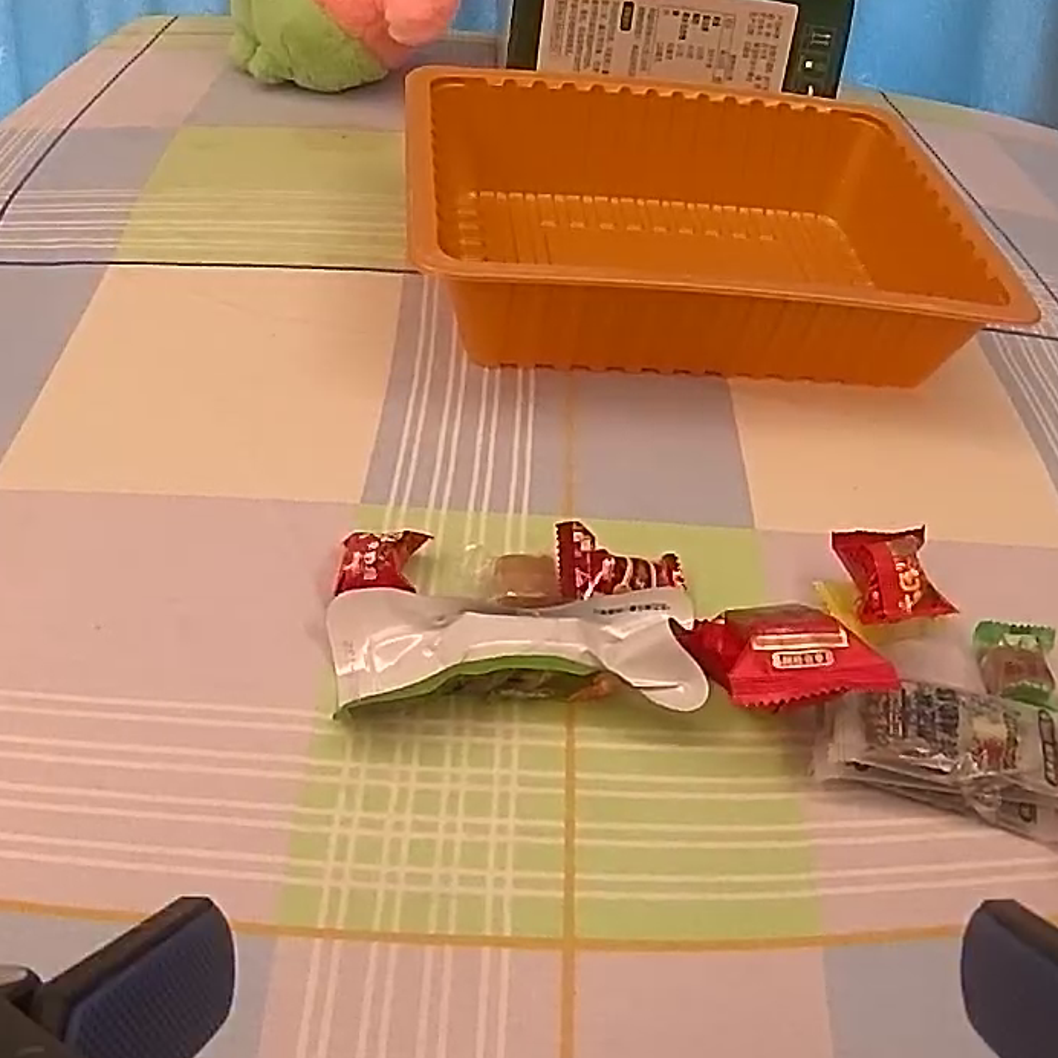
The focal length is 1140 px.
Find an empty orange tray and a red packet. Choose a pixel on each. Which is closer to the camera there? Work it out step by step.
Empty orange tray: at (708, 309), depth ≈ 45.2 cm
Red packet: at (791, 652), depth ≈ 33.0 cm
Compare the depths: 33.0 < 45.2
Answer: red packet
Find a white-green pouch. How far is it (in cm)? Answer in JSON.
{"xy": [509, 661], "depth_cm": 33.5}
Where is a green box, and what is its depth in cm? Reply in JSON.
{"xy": [684, 23], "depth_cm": 60.9}
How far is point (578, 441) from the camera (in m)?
0.451
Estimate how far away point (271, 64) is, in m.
0.662
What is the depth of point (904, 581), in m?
0.374
